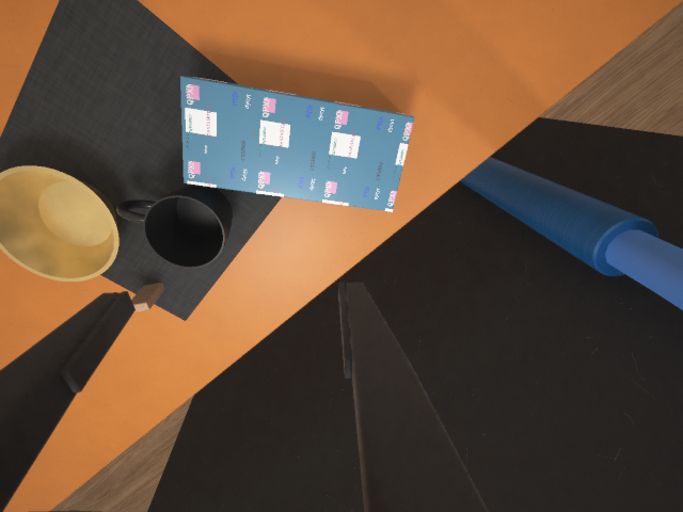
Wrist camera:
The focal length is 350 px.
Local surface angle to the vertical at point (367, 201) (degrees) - 90 degrees
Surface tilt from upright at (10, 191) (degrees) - 28 degrees
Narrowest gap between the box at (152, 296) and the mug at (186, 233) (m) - 0.083 m
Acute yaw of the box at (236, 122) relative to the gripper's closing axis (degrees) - 10 degrees
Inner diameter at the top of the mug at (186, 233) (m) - 0.081 m
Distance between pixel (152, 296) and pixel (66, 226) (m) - 0.133 m
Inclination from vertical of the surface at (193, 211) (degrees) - 90 degrees
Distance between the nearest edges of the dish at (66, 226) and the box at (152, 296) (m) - 0.048 m
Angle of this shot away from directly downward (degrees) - 26 degrees
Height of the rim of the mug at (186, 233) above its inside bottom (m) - 0.072 m
